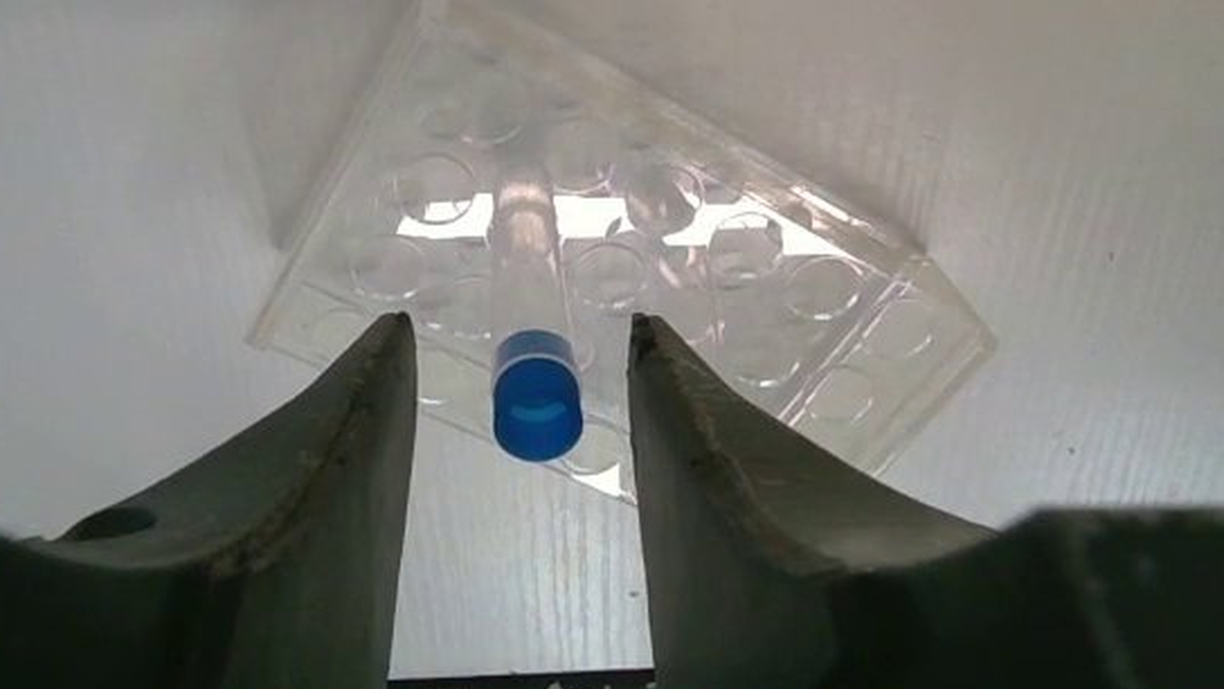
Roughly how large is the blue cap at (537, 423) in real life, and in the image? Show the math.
Actual size ≈ 1.7 cm
Endpoints: (533, 356), (540, 460)
Size in pixels = √((540 − 533)² + (460 − 356)²) = 104 px
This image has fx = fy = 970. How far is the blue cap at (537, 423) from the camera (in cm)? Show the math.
Distance from the camera = focal length × actual size ÷ size in pixels = 970 × 1.7 ÷ 104 = 15.9 cm
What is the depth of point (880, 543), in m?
0.065
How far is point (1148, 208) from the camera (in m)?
0.220
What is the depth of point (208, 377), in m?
0.237
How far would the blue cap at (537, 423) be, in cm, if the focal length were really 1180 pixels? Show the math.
Distance from the camera = focal length × actual size ÷ size in pixels = 1180 × 1.7 ÷ 104 = 19.3 cm
